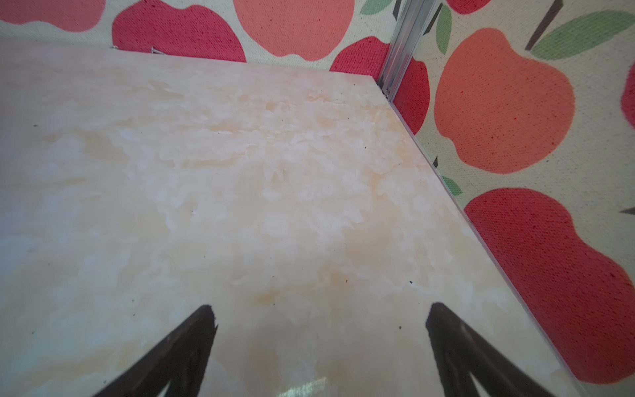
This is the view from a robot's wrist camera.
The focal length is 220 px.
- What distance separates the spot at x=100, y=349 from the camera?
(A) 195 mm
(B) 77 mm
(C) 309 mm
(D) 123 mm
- D
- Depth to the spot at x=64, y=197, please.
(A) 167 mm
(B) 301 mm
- A
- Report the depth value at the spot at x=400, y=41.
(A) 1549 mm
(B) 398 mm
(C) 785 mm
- B
